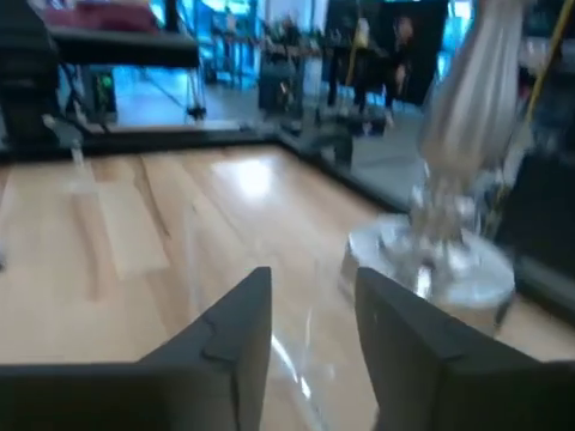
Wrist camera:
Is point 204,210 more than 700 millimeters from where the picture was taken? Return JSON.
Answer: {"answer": false}
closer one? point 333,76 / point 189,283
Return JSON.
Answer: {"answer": "point 189,283"}
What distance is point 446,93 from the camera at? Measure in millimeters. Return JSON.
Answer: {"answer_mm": 251}
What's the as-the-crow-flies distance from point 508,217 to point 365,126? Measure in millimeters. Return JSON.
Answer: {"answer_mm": 2408}
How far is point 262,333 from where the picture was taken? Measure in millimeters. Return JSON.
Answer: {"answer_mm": 79}
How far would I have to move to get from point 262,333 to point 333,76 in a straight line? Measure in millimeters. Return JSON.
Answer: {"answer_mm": 4992}
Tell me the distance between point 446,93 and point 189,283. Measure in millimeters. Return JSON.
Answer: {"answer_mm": 226}
